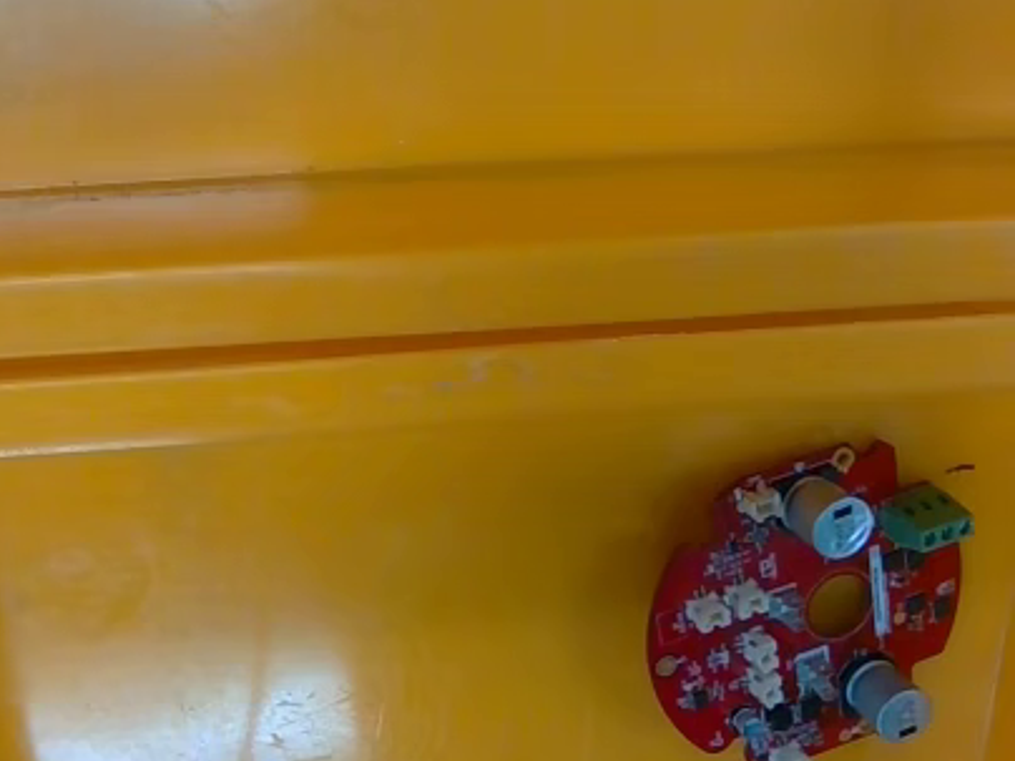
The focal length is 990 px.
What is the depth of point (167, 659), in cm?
26.5
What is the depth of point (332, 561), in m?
0.258
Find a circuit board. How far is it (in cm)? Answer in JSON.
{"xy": [732, 636], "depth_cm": 25.4}
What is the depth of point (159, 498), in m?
0.250
